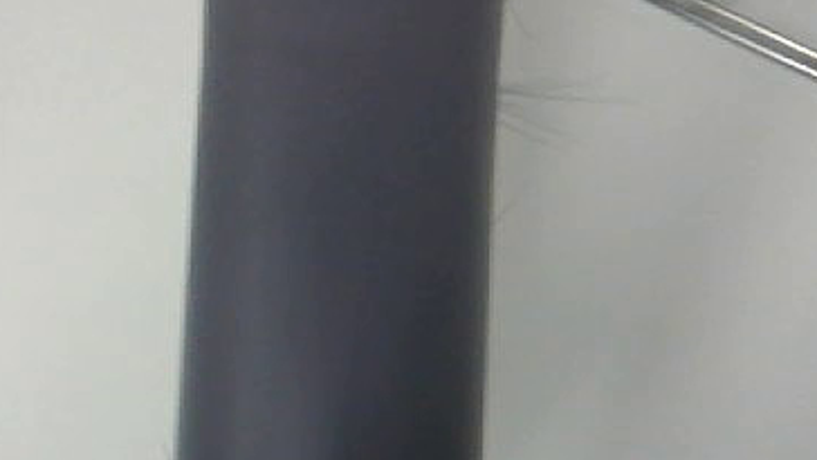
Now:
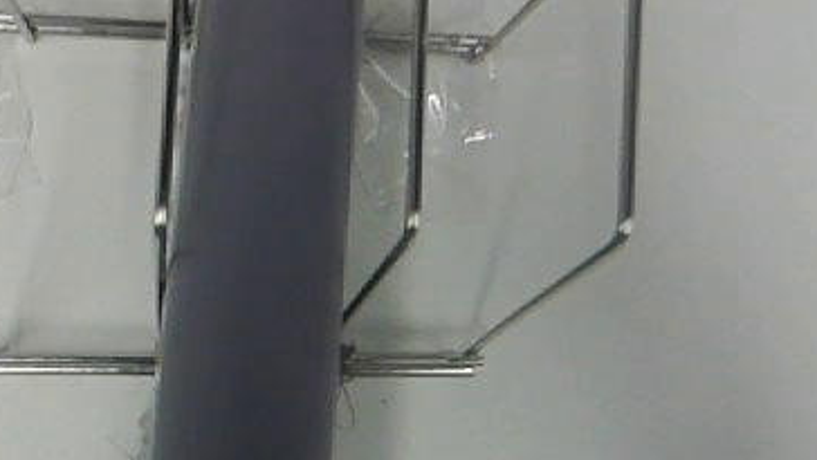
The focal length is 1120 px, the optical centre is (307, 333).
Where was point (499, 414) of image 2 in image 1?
out of view
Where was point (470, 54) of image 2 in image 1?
out of view
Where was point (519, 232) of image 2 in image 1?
out of view
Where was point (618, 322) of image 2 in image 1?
out of view
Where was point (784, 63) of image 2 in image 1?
out of view
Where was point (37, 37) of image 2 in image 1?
out of view
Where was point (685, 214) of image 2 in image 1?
out of view
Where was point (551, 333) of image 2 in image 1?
out of view
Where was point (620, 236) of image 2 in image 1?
out of view
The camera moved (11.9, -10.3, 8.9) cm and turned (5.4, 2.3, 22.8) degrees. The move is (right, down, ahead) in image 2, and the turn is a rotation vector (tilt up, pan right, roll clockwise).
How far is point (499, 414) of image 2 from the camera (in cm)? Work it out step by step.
In image 1: out of view, so can't triangulate
Depth ≈ 27.9 cm
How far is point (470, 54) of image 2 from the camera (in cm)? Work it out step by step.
In image 1: out of view, so can't triangulate
Depth ≈ 28.8 cm
